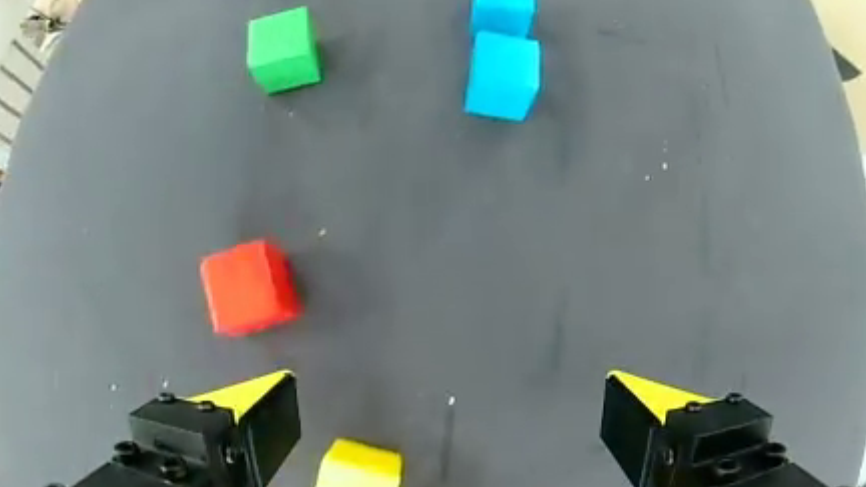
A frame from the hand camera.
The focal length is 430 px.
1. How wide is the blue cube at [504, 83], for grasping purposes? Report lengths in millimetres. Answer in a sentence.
The breadth of the blue cube at [504, 83] is about 32 mm.
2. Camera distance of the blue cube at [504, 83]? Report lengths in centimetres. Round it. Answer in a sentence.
From where the picture was taken, the blue cube at [504, 83] is about 18 cm away.
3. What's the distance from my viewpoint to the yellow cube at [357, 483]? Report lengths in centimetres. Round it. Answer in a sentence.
Measured from the camera, the yellow cube at [357, 483] is 13 cm away.
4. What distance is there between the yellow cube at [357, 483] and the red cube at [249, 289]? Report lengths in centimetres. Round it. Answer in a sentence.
The Euclidean distance from the yellow cube at [357, 483] to the red cube at [249, 289] measures 8 cm.
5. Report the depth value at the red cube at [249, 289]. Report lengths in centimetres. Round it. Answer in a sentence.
From the viewpoint of this photo, the red cube at [249, 289] is 15 cm away.
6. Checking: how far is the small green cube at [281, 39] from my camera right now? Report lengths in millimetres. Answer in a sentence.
The range from the camera to the small green cube at [281, 39] is 171 mm.
